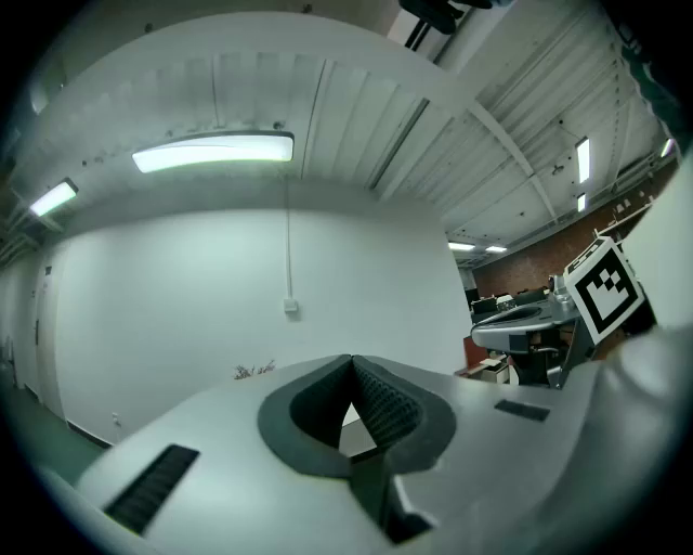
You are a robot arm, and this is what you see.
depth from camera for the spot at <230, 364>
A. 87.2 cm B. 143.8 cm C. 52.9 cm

A

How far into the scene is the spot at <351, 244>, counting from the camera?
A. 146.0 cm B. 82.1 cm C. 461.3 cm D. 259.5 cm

A

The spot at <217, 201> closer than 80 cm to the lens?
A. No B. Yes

A

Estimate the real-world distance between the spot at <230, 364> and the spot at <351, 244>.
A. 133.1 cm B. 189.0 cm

A

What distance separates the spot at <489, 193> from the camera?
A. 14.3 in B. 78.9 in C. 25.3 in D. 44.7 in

B

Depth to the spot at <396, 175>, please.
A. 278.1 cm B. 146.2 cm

B

